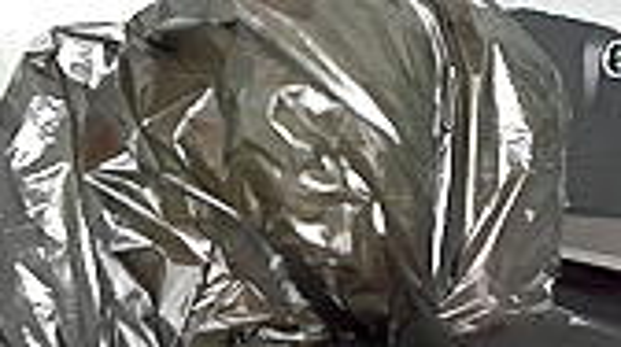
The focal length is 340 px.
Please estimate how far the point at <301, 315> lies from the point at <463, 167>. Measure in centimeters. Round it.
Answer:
Straight line: 8 cm.
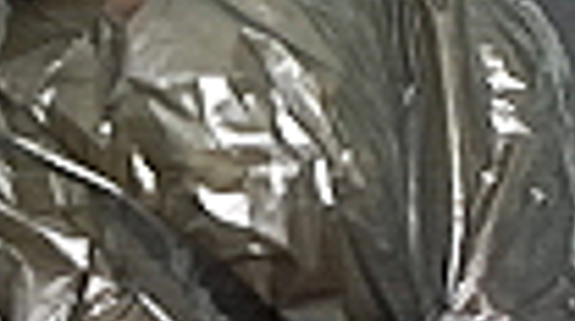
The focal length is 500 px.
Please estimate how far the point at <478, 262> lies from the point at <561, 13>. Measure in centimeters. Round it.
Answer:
Straight line: 51 cm.
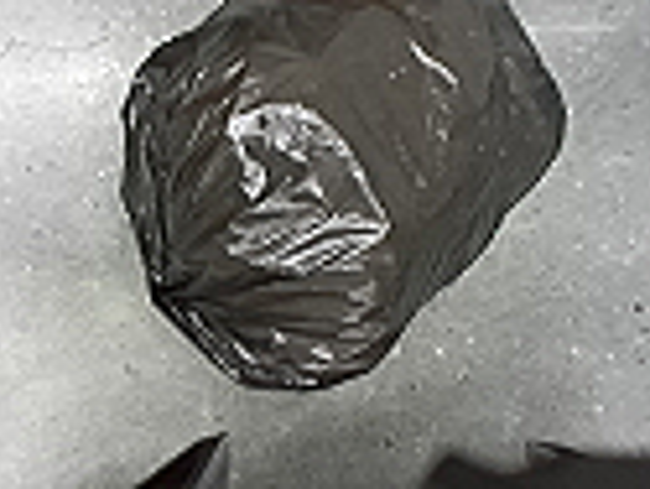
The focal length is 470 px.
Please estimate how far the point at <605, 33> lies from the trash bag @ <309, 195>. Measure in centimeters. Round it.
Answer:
Straight line: 69 cm.
